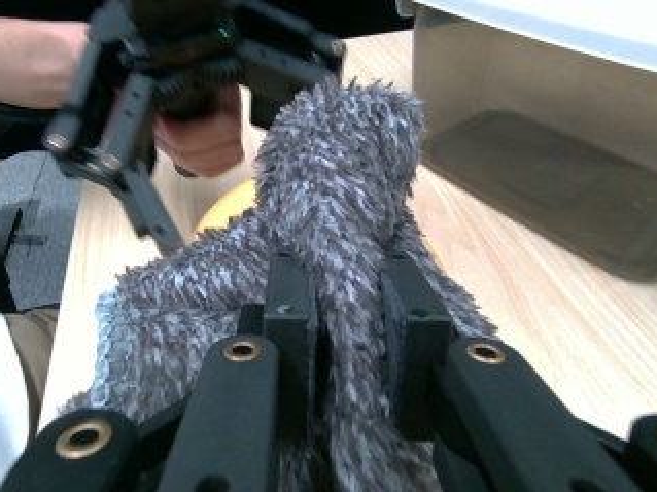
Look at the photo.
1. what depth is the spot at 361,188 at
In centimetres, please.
About 9.6 centimetres from the camera.
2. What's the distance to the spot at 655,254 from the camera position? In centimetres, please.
I'd estimate 25.3 centimetres.
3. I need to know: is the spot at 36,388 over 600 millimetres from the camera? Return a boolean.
false
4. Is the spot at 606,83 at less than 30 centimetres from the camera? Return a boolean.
true
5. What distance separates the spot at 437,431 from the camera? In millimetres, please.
71 millimetres, roughly.
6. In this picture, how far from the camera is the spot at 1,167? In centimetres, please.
The spot at 1,167 sits about 154.2 centimetres away.
